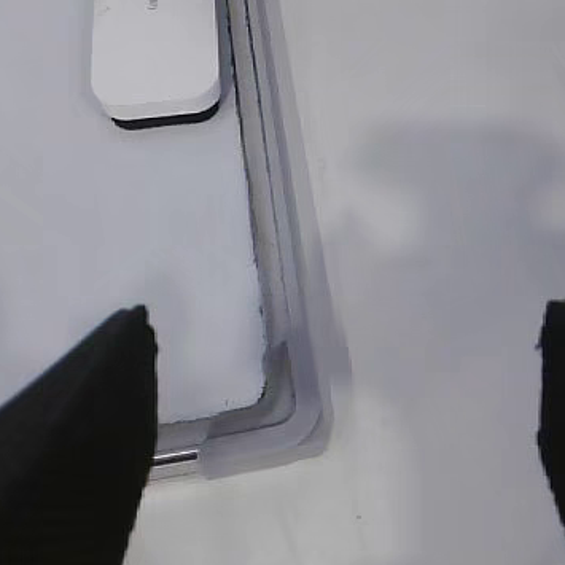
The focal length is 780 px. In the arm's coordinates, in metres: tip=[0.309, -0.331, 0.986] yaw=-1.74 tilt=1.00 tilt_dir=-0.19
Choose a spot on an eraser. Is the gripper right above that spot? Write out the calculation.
Eraser: pixel (155, 29)
Spot straight below the gripper: (325, 553)
Gap right in the image ≈ -0.084 m
Gap up in the image ≈ 0.238 m
Image right, in the arm's axes = (cos(yaw), sin(yaw)) = (cos(-1.74), sin(-1.74)) = (-0.168, -0.986)
Image up, in the arm's axes = (-sin(yaw), cos(yaw)) = (0.986, -0.168)
Move = gap right · image right + gap up · image up = -0.084 · (-0.168, -0.986) + 0.238 · (0.986, -0.168) = (0.249, 0.043) m
Goal = tip + move = (0.309, -0.331) + (0.249, 0.043) = (0.558, -0.288) m
Length of the move = √(0.249² + 0.043²) = 0.253 m
Lined up (within 0.02 m)? 0.253 ≥ 0.02, so no
